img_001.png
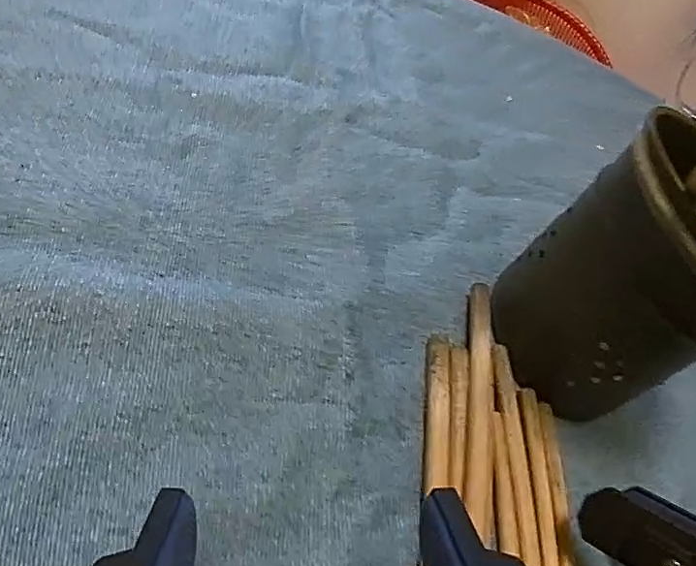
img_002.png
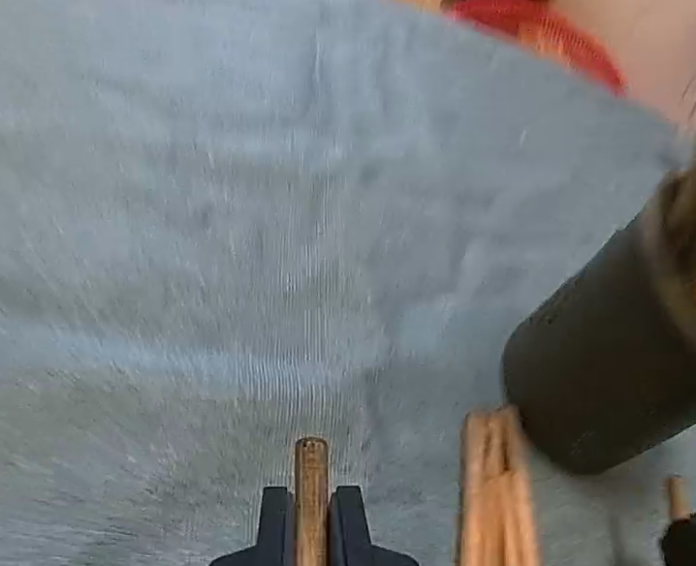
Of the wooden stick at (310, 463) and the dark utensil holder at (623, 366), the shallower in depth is the wooden stick.
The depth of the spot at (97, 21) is 284 millimeters.
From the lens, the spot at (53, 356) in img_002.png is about 172 millimeters away.
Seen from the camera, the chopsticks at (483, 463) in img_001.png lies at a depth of 181 millimeters.
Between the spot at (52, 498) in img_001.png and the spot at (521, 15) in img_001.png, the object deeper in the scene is the spot at (521, 15) in img_001.png.
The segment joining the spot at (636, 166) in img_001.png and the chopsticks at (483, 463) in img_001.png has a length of 105 millimeters.
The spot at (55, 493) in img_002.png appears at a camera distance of 147 millimeters.
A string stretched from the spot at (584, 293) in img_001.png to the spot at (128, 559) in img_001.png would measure 158 millimeters.
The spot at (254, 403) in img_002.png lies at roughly 188 millimeters from the camera.
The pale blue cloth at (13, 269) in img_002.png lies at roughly 184 millimeters from the camera.
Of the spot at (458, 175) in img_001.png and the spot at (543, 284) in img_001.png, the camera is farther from the spot at (458, 175) in img_001.png.
